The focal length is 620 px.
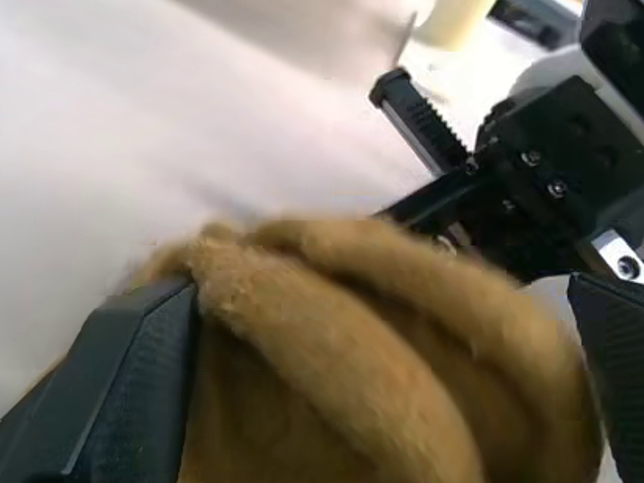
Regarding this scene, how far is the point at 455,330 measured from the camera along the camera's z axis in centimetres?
9.0

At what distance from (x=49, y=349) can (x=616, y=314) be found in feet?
0.377

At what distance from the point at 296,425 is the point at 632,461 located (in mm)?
46

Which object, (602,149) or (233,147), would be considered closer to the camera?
(602,149)

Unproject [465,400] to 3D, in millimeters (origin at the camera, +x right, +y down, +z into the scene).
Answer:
(21, 23, 88)

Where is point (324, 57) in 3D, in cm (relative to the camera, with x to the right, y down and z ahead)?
(0.1, -10.0, 33.5)

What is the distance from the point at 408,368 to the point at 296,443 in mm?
23

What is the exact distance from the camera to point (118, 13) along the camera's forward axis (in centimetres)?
27.1

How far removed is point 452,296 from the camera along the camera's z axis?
9.0 cm

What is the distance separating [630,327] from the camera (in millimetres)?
81

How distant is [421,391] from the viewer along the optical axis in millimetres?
78

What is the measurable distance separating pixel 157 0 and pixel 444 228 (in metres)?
0.210

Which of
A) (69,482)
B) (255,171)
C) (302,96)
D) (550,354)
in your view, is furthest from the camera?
(302,96)

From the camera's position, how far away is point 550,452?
0.086 metres

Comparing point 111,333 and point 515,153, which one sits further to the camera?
point 515,153

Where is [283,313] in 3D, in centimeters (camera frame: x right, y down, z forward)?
(-0.5, 1.0, 8.4)

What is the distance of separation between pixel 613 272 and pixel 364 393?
0.280ft

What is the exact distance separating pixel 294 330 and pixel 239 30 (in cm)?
26.2

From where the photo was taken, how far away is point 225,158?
222 mm

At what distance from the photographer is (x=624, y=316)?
8.3 cm

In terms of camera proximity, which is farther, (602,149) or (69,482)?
(602,149)

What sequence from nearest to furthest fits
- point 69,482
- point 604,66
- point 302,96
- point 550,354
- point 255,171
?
point 69,482
point 550,354
point 604,66
point 255,171
point 302,96

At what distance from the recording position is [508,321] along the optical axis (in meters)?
0.087
